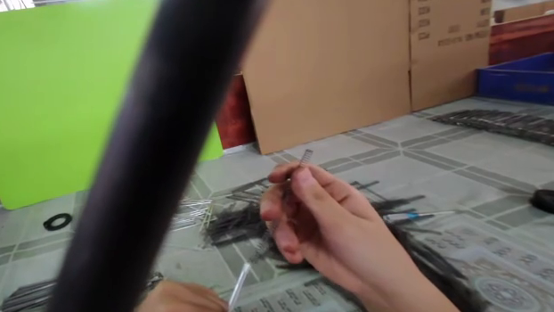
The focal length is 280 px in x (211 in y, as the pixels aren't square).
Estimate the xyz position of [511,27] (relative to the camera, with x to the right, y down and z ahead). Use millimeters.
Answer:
(784, -616, 1242)

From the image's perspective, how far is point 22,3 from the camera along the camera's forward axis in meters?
2.068

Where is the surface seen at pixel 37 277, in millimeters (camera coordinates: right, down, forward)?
(-409, 294, 437)

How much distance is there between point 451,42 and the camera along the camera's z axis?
1.117 m

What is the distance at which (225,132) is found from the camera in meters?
0.853

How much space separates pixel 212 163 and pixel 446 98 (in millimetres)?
950

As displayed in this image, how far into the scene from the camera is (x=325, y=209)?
21.3cm

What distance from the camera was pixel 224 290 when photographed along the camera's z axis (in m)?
0.463

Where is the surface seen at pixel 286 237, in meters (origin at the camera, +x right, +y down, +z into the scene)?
(0.002, 0.066, 0.206)

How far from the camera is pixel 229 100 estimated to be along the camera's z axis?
78.3cm

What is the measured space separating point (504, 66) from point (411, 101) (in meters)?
0.389

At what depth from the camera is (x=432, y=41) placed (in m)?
1.074

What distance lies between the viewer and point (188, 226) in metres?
0.562

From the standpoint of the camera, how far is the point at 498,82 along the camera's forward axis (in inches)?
50.32
